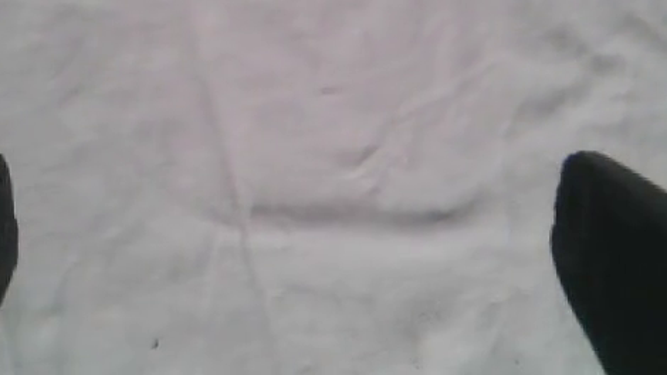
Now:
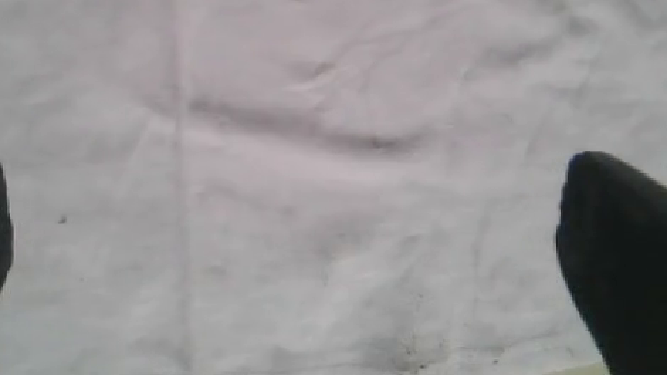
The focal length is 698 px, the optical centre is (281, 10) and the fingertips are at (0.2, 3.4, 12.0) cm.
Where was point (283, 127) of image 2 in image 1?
[342, 216]
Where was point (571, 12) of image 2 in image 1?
[592, 52]
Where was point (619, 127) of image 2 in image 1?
out of view
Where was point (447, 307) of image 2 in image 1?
[547, 368]
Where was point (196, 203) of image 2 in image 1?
[276, 307]
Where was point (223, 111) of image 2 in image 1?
[283, 211]
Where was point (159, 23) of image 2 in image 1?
[207, 139]
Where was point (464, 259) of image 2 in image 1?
[550, 317]
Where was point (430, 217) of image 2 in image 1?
[506, 281]
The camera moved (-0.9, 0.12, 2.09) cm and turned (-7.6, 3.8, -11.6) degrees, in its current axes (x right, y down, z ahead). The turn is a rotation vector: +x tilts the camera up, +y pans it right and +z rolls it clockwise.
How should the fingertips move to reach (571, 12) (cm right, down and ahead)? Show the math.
Match in image 1: (592, 52)
Lens distortion: small
Corrected for the turn = (592, 52) rotated by (7.6, -3.8, 11.6) degrees = (532, 15)
Shift in x = 532 - 571 = -39 px
Pixels from centre = 532 - 281 = 251 px
Depth = (focal length * move right - pixels from centre * move ahead) / shift = (698 * (-0.9) - 251 * 2.09) / (-39) = (-628.2 - 524.59) / (-39) = -1152.79 / (-39) = 29.6 cm
Right of the camera = (x - centre x) * depth / focal length = (571 - 281) * 29.6 / 698 = 12.3 cm
Down from the camera = (y - centre y) * depth / focal length = (12 - 10) * 29.6 / 698 = 0.1 cm
From the fingertips = (right, down, depth) - fingertips = (12.3, 0.1, 29.6) - (0.2, 3.4, 12.0) = (12.1, -3.3, 17.6) cm
Between the fingers? no
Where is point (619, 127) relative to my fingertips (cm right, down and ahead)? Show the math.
Match in image 1: out of view, so can't triangulate
Depth ≈ 31.7 cm
Right of the camera ≈ 15.2 cm
Down from the camera ≈ 5.2 cm
From the fingertips = (right, down, depth) - fingertips = (15.2, 5.2, 31.7) - (0.2, 3.4, 12.0) = (15.0, 1.8, 19.7) cm
Between the fingers? no
